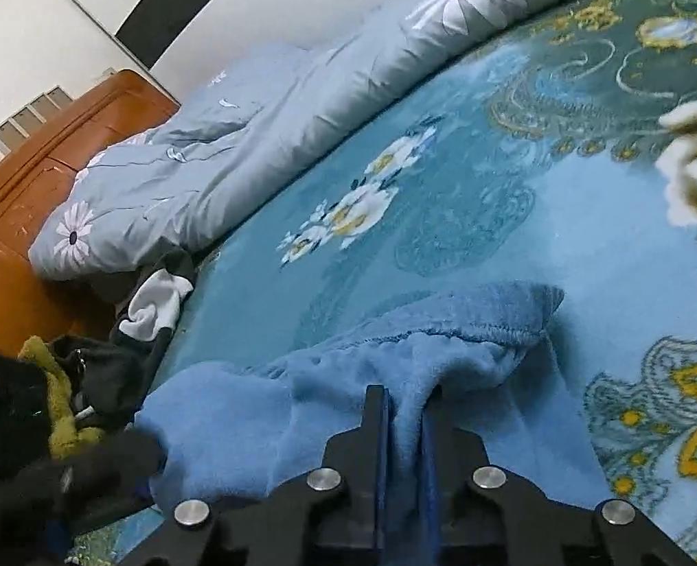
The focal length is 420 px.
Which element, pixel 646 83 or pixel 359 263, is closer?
pixel 646 83

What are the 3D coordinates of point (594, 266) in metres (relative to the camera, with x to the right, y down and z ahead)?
(0.122, -0.009, 0.185)

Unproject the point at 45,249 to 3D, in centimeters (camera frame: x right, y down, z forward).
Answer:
(-71.3, -8.0, 79.9)

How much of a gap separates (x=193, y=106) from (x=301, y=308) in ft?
3.243

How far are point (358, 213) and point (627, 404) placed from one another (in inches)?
12.92

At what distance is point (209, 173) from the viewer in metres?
0.821

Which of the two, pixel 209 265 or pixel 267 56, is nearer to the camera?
pixel 209 265

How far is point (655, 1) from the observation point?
276 millimetres

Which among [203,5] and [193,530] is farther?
[203,5]

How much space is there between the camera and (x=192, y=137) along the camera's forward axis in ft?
3.170

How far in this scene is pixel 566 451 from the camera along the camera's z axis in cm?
12.8

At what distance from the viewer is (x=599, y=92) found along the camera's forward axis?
0.262m

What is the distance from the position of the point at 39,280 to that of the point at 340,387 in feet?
3.442

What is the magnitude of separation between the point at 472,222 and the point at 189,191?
25.95 inches

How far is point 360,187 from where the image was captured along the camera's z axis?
0.460 metres

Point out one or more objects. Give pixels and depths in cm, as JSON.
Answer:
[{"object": "grey floral duvet", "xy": [400, 23], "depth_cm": 58.4}]

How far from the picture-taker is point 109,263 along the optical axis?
78.5cm

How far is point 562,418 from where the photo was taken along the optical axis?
13.6cm
